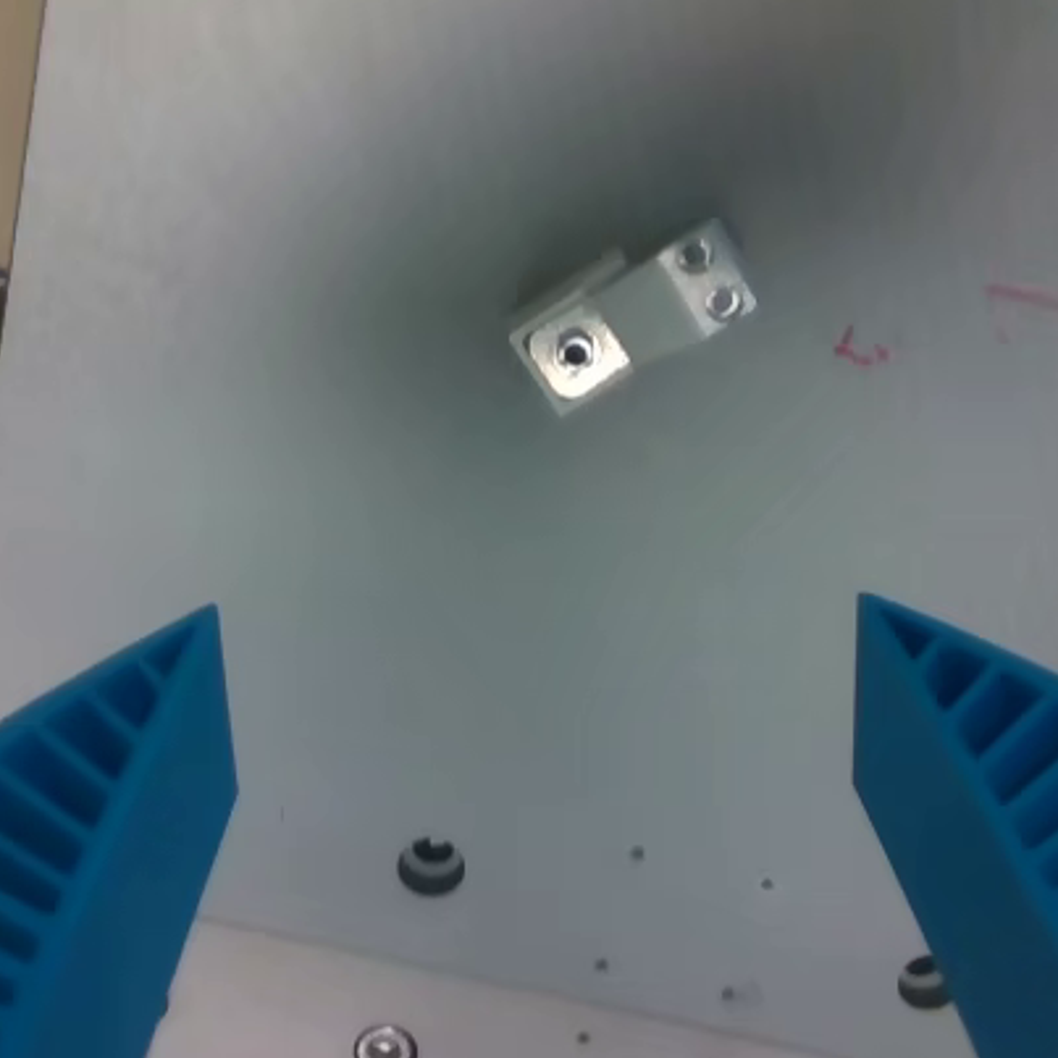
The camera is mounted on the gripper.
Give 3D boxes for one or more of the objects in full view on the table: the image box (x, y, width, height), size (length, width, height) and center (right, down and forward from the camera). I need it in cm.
1. silver metal bracket: [509, 221, 247, 194], [5.2, 2.5, 3.1], [2.2, -4.9, 35.4] cm

